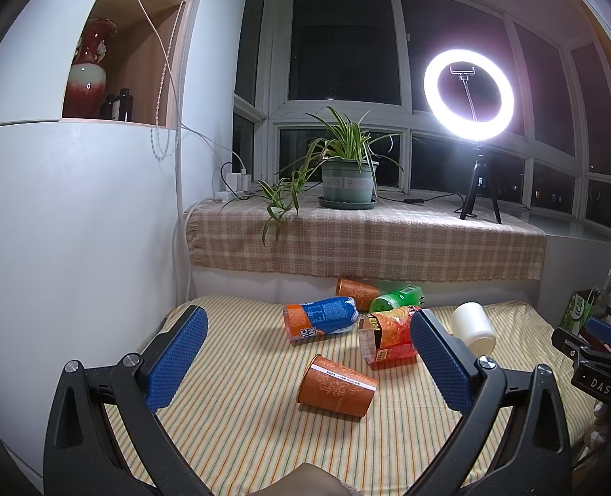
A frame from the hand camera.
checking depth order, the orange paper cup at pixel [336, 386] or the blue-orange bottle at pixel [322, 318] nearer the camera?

orange paper cup

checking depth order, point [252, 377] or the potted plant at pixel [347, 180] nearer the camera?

point [252, 377]

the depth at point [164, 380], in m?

0.065

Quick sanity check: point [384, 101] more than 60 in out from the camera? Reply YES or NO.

NO

